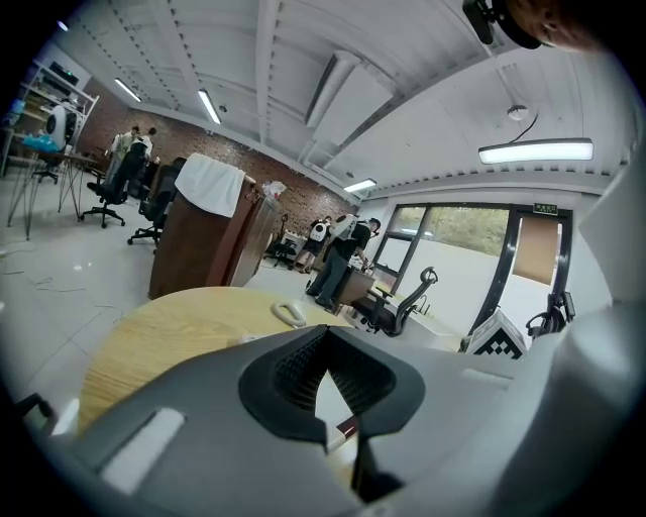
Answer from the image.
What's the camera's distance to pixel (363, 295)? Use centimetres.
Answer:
Maybe 225.0cm.
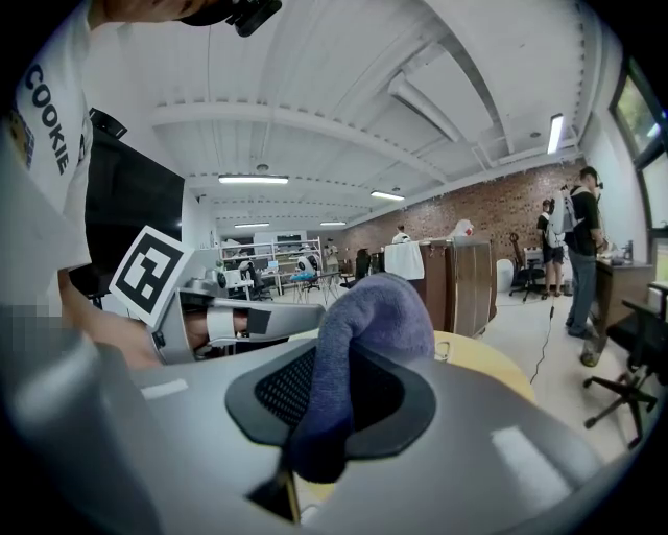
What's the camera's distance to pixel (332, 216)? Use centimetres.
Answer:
Maybe 550.8cm.
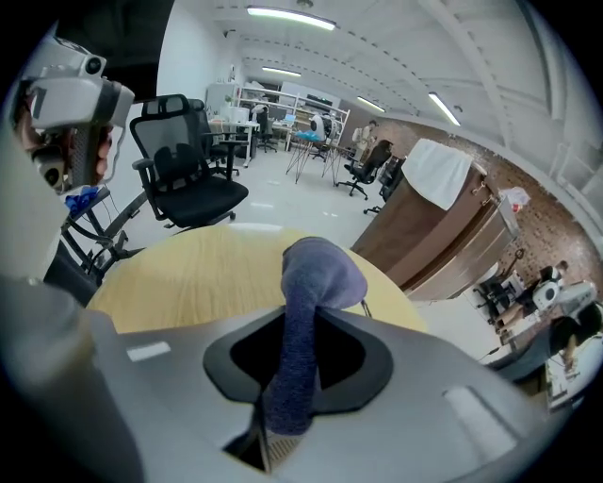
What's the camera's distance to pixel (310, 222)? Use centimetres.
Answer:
Maybe 163.4cm.
